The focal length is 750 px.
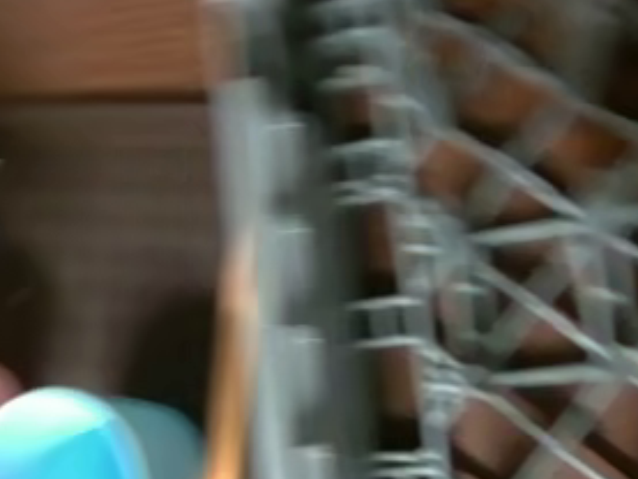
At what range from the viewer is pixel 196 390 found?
0.335 meters

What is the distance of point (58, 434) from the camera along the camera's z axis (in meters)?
0.297

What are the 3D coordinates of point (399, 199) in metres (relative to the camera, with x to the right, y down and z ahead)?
(0.032, -0.016, 0.313)

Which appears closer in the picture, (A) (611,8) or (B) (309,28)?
(A) (611,8)

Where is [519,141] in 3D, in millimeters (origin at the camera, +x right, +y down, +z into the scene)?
(80, -39, 311)

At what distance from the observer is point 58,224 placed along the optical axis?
36.7 centimetres

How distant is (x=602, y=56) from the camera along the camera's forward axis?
0.306 metres

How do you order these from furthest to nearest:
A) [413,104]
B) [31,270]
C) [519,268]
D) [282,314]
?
[31,270], [413,104], [519,268], [282,314]

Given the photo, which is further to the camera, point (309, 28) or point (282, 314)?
point (309, 28)

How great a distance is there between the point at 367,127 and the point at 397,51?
0.113 feet

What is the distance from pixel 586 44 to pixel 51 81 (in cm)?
25.9

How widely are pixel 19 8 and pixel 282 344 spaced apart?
276mm

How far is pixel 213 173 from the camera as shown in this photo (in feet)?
1.144

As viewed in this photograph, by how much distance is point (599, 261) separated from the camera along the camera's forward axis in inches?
11.41

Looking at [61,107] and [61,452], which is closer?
[61,452]

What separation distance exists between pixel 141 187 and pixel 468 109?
156 mm

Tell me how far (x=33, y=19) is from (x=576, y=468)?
34.3 cm

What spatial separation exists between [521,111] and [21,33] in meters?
0.265

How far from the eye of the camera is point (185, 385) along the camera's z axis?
33.6 centimetres

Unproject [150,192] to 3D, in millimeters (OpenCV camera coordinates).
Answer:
(-82, -23, 356)

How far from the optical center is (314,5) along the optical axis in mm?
335

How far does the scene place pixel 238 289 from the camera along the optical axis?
336mm

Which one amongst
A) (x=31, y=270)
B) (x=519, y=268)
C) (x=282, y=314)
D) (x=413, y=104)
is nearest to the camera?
(x=282, y=314)
